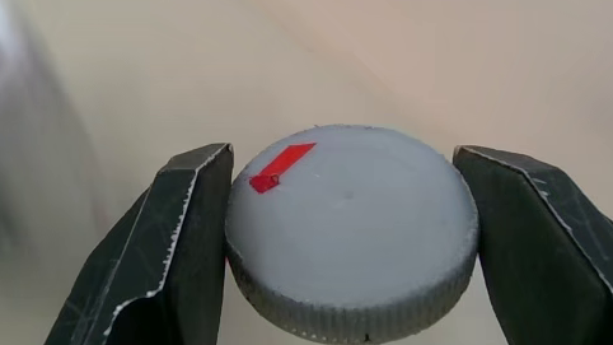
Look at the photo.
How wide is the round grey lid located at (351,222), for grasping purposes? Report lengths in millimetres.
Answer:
42mm or so.
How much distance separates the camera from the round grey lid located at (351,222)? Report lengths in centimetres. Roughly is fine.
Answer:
8cm from the camera.
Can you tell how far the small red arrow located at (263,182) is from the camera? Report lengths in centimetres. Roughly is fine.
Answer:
Looks like 9cm.
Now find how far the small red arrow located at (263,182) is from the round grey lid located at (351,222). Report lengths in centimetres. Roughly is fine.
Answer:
2cm
